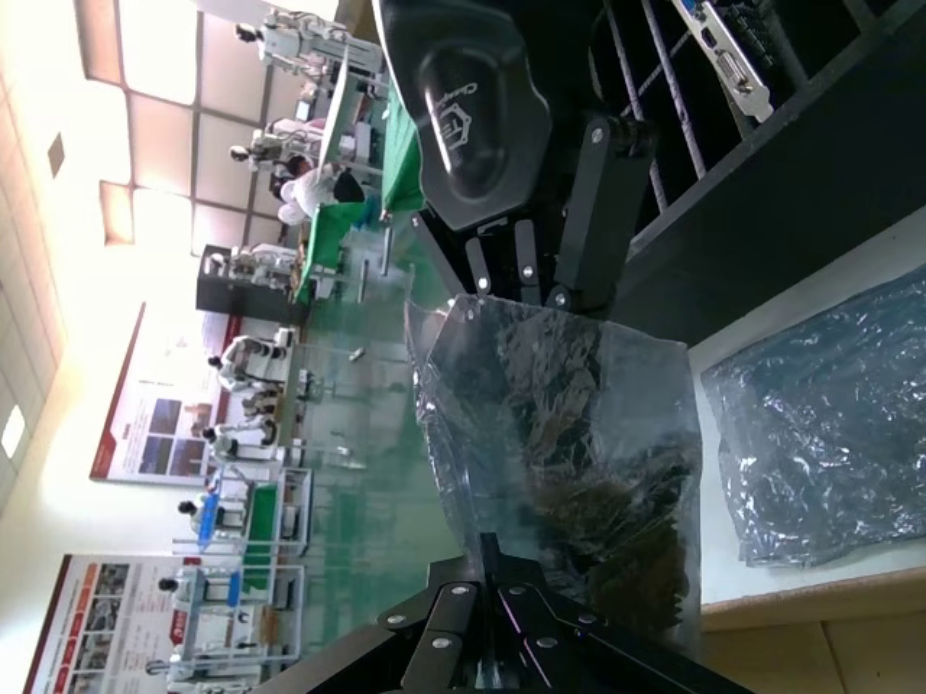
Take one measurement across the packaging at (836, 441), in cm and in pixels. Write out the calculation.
Actual span ≈ 16.1 cm
Edge pixels: (812, 319), (858, 547)
Span in the image = √((858 - 812)² + (547 - 319)²) = 233 px
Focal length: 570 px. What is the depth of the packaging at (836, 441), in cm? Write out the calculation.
Depth = focal length × actual span / span in the image = 570 × 16.1 / 233 = 39.4 cm
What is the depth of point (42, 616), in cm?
584.2
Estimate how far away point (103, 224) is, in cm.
751.9
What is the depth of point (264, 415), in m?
4.850
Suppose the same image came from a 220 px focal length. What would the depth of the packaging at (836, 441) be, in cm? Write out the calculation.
Depth = focal length × actual span / span in the image = 220 × 16.1 / 233 = 15.2 cm
